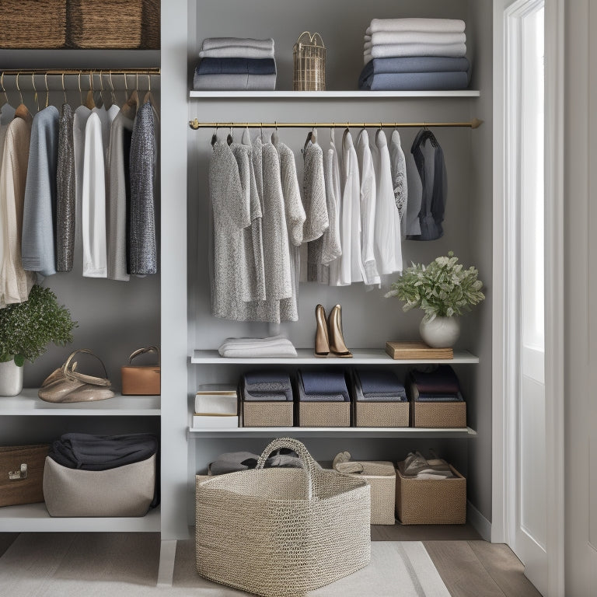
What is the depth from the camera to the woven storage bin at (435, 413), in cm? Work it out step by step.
Edges: (411, 415), (466, 415)
Actual span across the line of sight ~ 24.0 cm
Span in the image = 466 - 411 = 55 px
Focal length ~ 680 px
Distance from the camera = focal length * actual span / span in the image = 680 * 24.0 / 55 = 296.7 cm
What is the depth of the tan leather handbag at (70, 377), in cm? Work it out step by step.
Edges: (38, 392), (114, 393)
Actual span across the line of sight ~ 31.9 cm
Span in the image = sqrt((114 - 38)**2 + (393 - 392)**2) = 76 px
Distance from the camera = focal length * actual span / span in the image = 680 * 31.9 / 76 = 285.4 cm
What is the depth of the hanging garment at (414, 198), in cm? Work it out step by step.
Edges: (409, 150), (409, 236)
Actual span across the line of sight ~ 38.1 cm
Span in the image = 236 - 150 = 86 px
Distance from the camera = focal length * actual span / span in the image = 680 * 38.1 / 86 = 301.3 cm
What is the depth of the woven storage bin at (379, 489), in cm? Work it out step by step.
Edges: (374, 461), (374, 525)
Actual span across the line of sight ~ 27.7 cm
Span in the image = 525 - 461 = 64 px
Distance from the camera = focal length * actual span / span in the image = 680 * 27.7 / 64 = 294.3 cm
